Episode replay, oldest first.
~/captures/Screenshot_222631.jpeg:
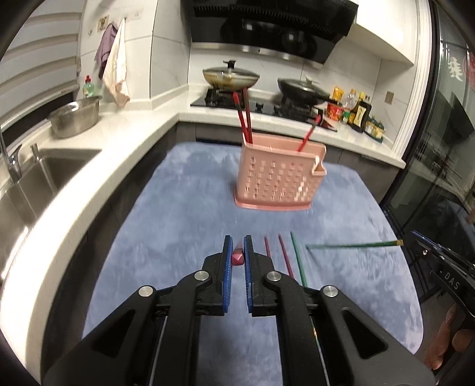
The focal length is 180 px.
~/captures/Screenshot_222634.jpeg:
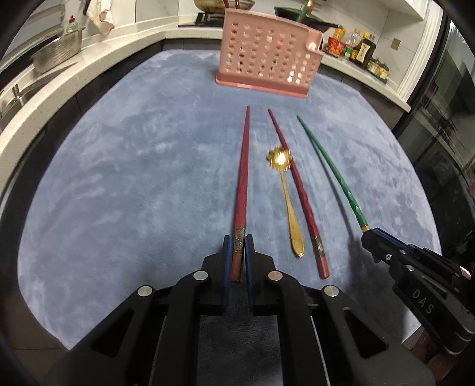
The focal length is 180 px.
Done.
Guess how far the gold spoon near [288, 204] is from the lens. 17.5 cm
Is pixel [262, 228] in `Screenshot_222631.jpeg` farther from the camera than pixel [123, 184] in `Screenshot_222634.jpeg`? yes
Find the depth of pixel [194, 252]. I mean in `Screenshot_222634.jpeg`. 13.8 cm
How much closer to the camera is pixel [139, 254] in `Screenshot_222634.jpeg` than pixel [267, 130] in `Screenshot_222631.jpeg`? 61.8 cm
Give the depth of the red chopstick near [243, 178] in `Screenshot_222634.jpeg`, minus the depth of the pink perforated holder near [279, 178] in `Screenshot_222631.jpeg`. -17.3 cm
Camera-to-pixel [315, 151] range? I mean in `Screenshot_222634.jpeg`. 22.5 cm
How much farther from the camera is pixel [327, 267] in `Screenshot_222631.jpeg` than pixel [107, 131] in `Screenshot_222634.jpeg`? 11.1 cm
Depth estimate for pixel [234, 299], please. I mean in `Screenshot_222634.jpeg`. 12.3 cm
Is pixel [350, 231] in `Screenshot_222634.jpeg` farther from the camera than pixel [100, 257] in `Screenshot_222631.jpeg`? no
